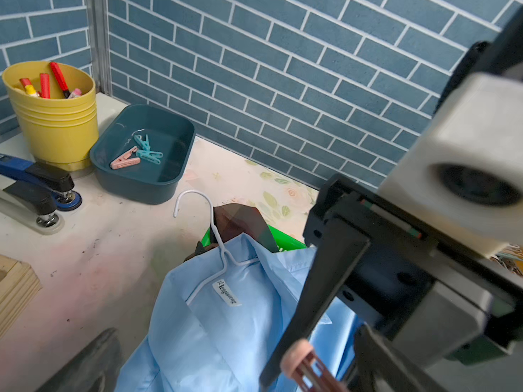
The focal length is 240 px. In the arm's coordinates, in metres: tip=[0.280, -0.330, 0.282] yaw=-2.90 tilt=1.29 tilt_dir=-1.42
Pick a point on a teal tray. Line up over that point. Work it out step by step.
Teal tray: pixel (139, 188)
Where the gripper would land: below the picture
Error right in the picture: about -0.112 m
Error up in the picture: about 0.280 m
Picture right, in the arm's axes = (cos(yaw), sin(yaw)) = (cos(-2.90), sin(-2.90)) = (-0.971, -0.239)
Picture up, in the arm's axes = (-sin(yaw), cos(yaw)) = (0.239, -0.971)
Move = error right * picture right + error up * picture up = -0.112 * (-0.971, -0.239) + 0.280 * (0.239, -0.971) = (0.176, -0.245) m
Goal = tip + move = (0.280, -0.330) + (0.176, -0.245) = (0.456, -0.575) m
Distance to move = sqrt(0.176^2 + (-0.245)^2) = 0.302 m
Lined up already (within 0.02 m)? 0.302 >= 0.02, so no
